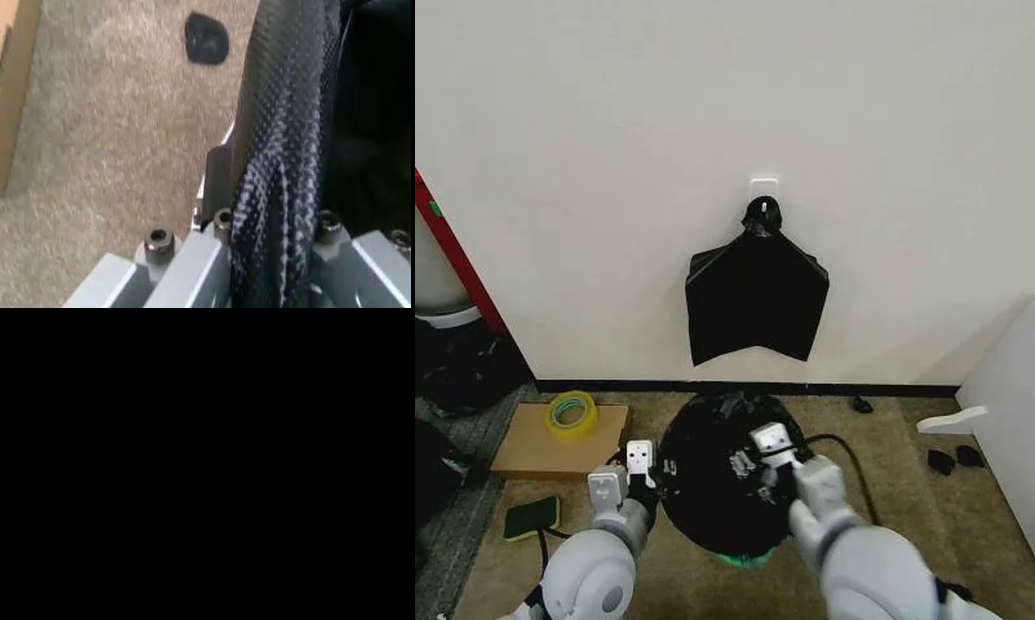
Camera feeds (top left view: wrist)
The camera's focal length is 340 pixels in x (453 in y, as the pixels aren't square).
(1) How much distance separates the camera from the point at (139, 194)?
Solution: About 0.375 meters.
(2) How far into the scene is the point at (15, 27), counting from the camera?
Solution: About 0.339 meters.
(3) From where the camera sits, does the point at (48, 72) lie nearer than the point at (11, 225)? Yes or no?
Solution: No.
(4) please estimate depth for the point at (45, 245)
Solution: About 0.339 meters.
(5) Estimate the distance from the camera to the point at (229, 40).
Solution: About 0.457 meters.
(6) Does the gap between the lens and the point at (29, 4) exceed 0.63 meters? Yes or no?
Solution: No.
